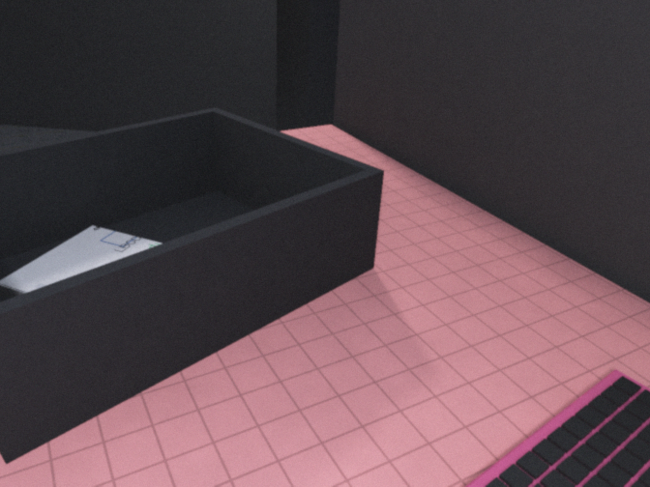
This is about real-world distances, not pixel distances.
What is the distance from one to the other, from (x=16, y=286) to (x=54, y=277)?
0.115 ft

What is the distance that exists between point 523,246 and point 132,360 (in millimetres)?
489

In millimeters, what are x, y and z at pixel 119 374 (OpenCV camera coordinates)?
(-161, 102, 423)

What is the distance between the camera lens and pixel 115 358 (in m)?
0.41

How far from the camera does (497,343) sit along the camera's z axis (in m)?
0.53

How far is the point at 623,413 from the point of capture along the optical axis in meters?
0.43

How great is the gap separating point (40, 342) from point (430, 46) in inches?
26.93

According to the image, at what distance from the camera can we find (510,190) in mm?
752

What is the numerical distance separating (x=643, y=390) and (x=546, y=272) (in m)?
0.21

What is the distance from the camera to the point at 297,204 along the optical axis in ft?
1.63

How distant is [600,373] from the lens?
497 mm

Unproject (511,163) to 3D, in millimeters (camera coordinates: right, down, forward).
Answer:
(247, -106, 740)

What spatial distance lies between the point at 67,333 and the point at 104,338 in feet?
0.10

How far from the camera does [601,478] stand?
38.2 cm

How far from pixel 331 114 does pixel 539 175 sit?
76.33 inches

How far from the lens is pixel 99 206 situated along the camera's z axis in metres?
0.67

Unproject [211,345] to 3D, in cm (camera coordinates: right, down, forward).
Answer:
(-10.2, 9.1, 48.6)

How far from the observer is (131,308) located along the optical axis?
407mm
